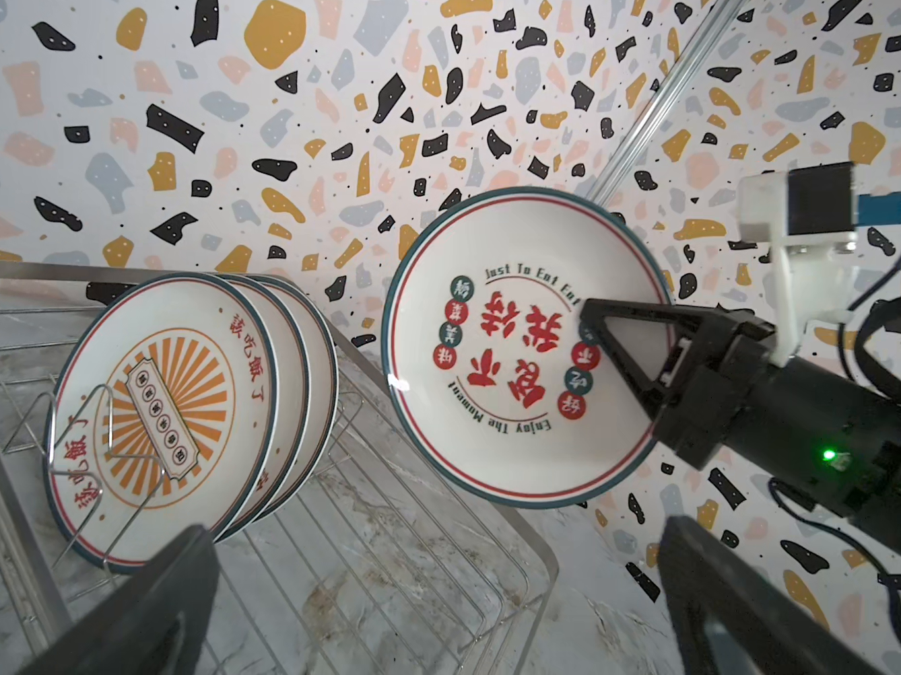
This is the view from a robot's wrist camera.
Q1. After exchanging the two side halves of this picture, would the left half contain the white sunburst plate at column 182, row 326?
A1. no

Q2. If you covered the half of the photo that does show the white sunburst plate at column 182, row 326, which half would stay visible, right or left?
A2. right

